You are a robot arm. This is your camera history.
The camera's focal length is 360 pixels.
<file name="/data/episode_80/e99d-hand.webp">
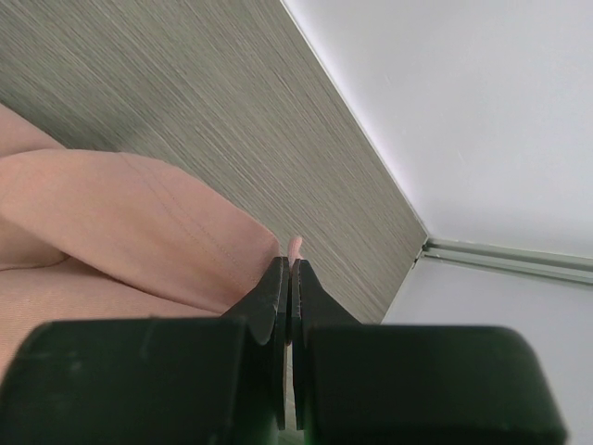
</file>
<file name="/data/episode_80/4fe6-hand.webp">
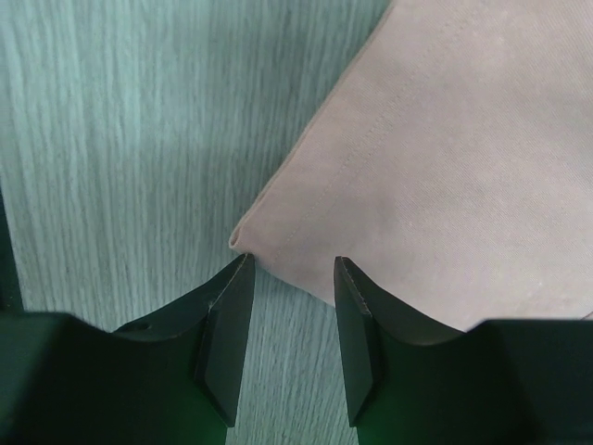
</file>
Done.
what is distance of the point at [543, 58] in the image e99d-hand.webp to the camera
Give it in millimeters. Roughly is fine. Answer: 305
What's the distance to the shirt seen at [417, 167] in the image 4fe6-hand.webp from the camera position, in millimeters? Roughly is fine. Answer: 150
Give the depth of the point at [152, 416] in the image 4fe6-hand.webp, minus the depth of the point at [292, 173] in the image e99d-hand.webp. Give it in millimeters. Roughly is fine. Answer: -352
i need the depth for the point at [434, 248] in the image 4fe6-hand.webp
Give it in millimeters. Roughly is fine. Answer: 169
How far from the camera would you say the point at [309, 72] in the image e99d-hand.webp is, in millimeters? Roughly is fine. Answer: 413
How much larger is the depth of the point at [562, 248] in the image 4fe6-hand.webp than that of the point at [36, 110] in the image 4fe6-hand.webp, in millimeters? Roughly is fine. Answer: 58
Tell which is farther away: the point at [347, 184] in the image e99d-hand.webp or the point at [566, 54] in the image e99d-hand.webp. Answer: point at [347, 184] in the image e99d-hand.webp
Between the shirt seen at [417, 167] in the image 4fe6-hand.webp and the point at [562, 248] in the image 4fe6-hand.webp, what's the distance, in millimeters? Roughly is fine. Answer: 96
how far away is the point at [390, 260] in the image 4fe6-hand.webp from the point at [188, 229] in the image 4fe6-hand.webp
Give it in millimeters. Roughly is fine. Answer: 91
